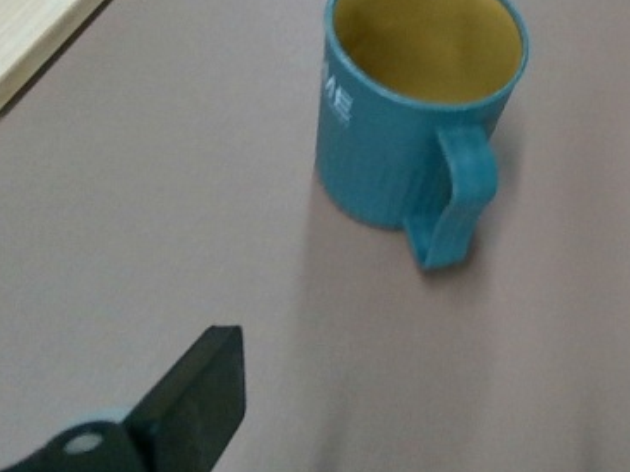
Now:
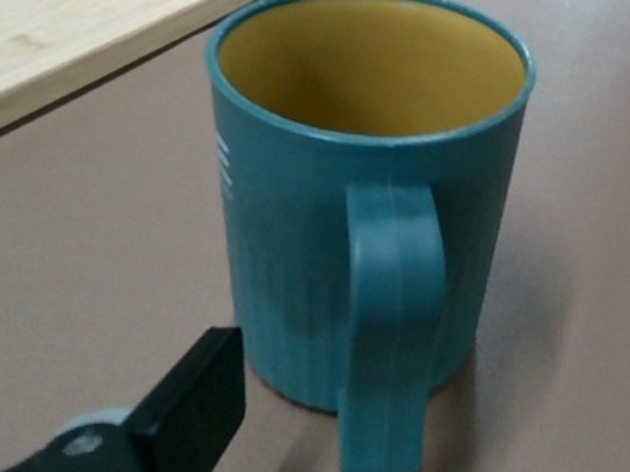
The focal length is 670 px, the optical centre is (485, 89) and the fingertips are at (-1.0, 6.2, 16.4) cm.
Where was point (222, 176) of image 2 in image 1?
[336, 110]
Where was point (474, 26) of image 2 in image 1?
out of view
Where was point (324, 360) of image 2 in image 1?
[400, 203]
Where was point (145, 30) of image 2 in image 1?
out of view
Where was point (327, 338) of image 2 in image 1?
[405, 193]
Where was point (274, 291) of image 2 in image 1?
[374, 171]
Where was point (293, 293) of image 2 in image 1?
[388, 174]
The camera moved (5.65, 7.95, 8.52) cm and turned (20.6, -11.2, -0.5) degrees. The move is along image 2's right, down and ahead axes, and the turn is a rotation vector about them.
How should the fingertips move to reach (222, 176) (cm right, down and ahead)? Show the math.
Same point in image 1: (336, 110)
Lens distortion: small
Corrected for the turn = (336, 110) rotated by (-20.6, 11.2, 0.5) degrees = (463, 361)
Shift in x = 463 - 222 = 241 px
Pixels from centre = 463 - 485 = -22 px
Depth = (focal length × move right - pixels from centre × move ahead) / shift = (670 × 5.65 - (-22) × 8.52) / 241 = (3785.5 - (-187.44)) / 241 = 3972.94 / 241 = 16.5 cm
Right of the camera = (x - centre x) × depth / focal length = (222 - 485) × 16.5 / 670 = -6.5 cm
Down from the camera = (y - centre y) × depth / focal length = (176 - 89) × 16.5 / 670 = 2.1 cm
From the fingertips = (right, down, depth) - fingertips = (-6.5, 2.1, 16.5) - (-1.0, 6.2, 16.4) = (-5.5, -4.1, 0.1) cm
Between the fingers? no
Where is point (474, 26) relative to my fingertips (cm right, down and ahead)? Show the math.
Same point in image 1: out of view, so can't triangulate
Depth ≈ 19.8 cm
Right of the camera = (x - centre x) × depth / focal length = (474 - 485) × 19.8 / 670 = -0.3 cm
Down from the camera = (y - centre y) × depth / focal length = (26 - 89) × 19.8 / 670 = -1.9 cm
From the fingertips = (right, down, depth) - fingertips = (-0.3, -1.9, 19.8) - (-1.0, 6.2, 16.4) = (0.7, -8.1, 3.4) cm
Between the fingers? no
